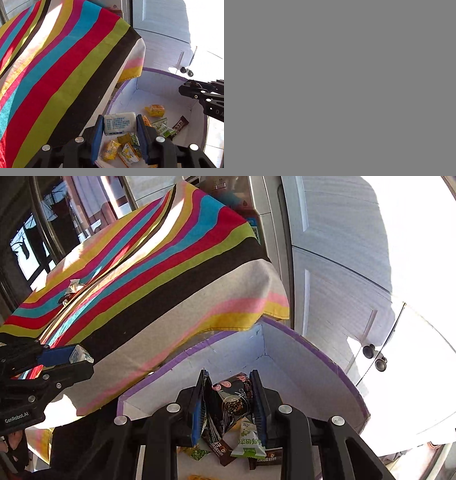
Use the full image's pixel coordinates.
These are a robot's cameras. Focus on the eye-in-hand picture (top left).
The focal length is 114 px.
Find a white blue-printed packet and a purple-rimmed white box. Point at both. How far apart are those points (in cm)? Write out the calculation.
White blue-printed packet: at (120, 126), depth: about 10.8 cm
Purple-rimmed white box: at (157, 71), depth: about 34.1 cm
Offset in the image plane: about 15.1 cm
Depth offset = 34.1 - 10.8 = 23.3 cm
Total distance = sqrt(offset in the image plane^2 + depth offset^2) = sqrt(15.1^2 + 23.3^2) = 27.8 cm
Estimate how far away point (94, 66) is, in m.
0.20
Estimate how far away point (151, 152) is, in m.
0.07
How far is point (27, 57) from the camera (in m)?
0.25
